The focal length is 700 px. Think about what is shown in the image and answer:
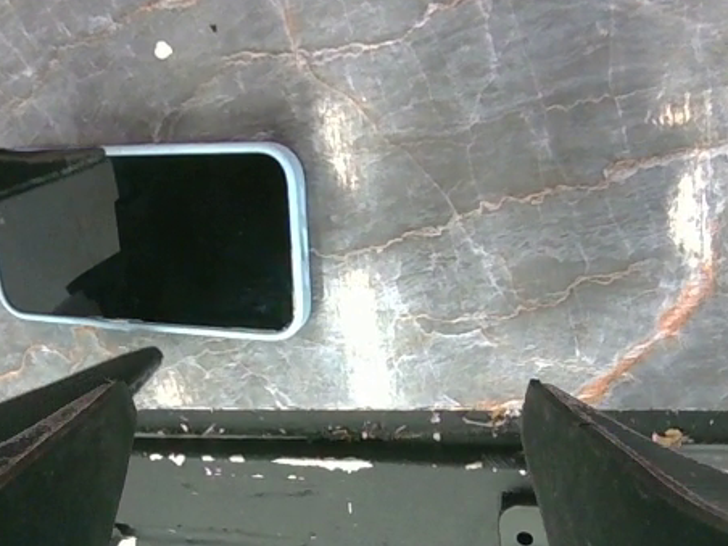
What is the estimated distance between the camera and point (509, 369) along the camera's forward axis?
25.8 cm

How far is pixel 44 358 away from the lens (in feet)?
1.07

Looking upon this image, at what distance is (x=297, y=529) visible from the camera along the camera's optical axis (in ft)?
1.00

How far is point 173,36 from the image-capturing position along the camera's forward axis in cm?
26.6

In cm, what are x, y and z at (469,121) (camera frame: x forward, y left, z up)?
(24.1, -3.5, 5.1)

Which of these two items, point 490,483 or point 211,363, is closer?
point 490,483

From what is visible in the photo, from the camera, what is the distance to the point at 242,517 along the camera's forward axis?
12.29 inches

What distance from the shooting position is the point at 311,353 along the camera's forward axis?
11.07 inches

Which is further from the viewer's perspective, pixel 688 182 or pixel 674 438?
pixel 674 438

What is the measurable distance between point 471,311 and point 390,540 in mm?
108

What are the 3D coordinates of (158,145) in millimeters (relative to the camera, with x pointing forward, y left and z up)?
(269, 80, 49)

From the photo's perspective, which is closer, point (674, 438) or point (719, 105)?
point (719, 105)

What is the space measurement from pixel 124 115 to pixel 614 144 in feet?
0.61

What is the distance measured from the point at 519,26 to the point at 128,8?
147mm

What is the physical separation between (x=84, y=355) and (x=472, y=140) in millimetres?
203

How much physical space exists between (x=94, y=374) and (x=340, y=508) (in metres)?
0.12

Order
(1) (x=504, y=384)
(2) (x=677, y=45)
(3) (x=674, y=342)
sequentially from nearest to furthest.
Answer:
(2) (x=677, y=45)
(3) (x=674, y=342)
(1) (x=504, y=384)

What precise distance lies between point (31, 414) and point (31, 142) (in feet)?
0.39

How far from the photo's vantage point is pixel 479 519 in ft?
0.90

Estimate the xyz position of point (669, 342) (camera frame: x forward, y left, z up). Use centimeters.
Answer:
(23.8, -10.3, -2.4)

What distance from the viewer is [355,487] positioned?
0.29 metres

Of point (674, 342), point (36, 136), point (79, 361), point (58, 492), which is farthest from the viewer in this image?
point (79, 361)

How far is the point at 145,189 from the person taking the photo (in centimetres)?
27.5
